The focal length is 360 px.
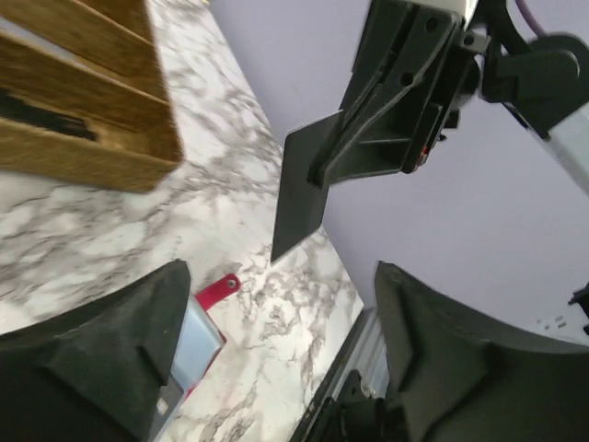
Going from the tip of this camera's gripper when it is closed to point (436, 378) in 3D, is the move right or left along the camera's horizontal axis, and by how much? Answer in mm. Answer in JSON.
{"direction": "right", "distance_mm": 41}

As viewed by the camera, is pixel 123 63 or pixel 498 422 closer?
pixel 498 422

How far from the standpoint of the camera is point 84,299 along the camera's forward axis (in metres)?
0.299

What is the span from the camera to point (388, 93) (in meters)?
0.215

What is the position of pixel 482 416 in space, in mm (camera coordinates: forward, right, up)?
(68, 35, -36)

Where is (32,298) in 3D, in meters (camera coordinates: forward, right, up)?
(0.269, -0.200, -0.055)

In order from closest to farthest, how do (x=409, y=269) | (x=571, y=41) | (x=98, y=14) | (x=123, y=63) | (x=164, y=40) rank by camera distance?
1. (x=571, y=41)
2. (x=98, y=14)
3. (x=123, y=63)
4. (x=164, y=40)
5. (x=409, y=269)

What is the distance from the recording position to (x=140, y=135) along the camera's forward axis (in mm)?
419

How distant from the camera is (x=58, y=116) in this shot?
342mm

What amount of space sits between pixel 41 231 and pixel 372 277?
0.611 m

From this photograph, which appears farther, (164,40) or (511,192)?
(511,192)

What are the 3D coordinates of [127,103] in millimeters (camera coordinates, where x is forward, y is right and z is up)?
(374, -178, 127)

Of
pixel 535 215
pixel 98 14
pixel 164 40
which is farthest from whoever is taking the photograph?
pixel 535 215

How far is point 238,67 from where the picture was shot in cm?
73.7

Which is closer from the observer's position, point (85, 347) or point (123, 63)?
point (85, 347)

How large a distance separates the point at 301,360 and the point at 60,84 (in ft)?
1.406

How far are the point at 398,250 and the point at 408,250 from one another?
20 mm

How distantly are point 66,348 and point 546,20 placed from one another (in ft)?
2.337

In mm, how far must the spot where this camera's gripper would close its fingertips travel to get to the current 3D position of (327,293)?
512

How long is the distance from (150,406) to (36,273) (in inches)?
9.02

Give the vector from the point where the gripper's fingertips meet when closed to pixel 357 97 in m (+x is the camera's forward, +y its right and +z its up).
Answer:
(0.071, 0.043, 0.097)

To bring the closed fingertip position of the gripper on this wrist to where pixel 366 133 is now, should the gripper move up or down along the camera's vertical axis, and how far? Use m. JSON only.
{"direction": "up", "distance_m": 0.076}

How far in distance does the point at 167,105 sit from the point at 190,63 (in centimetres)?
23.8

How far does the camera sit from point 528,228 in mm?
629

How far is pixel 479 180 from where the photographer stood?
2.110 ft

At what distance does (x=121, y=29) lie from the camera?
0.389m

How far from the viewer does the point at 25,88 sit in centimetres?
31.9
